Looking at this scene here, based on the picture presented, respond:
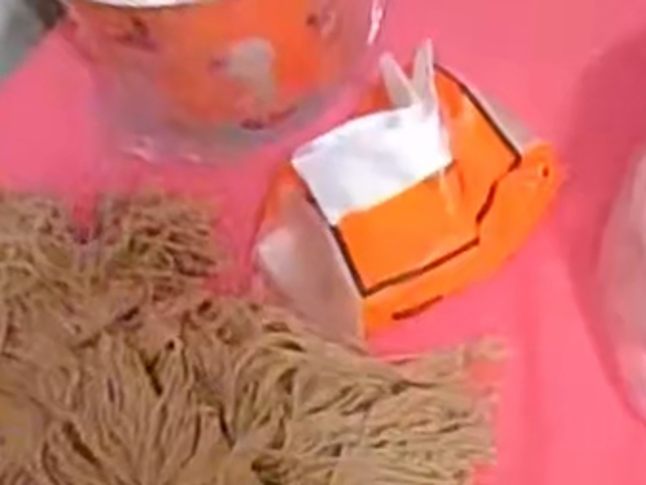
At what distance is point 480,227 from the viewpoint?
59.9 cm

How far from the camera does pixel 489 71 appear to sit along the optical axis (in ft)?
2.281

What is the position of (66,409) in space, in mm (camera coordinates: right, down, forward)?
(-108, 73, 541)

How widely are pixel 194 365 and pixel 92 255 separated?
88mm

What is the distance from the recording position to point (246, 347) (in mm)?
564

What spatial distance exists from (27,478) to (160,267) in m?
0.137

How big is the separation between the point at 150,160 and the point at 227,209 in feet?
0.167

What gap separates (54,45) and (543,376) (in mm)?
411

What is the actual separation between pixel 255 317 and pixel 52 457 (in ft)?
0.355

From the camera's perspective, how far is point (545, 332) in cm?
58.5

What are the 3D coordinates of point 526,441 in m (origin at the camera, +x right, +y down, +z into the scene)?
(0.097, 0.096, 0.564)

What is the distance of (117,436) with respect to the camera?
0.528 metres

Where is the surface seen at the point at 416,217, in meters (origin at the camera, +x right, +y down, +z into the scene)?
(0.045, -0.012, 0.578)

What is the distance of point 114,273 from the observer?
1.976 feet

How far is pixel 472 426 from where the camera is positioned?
0.566m

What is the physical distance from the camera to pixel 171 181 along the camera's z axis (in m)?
0.677

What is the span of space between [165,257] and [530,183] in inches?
7.55

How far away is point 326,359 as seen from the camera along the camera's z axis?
56.7cm
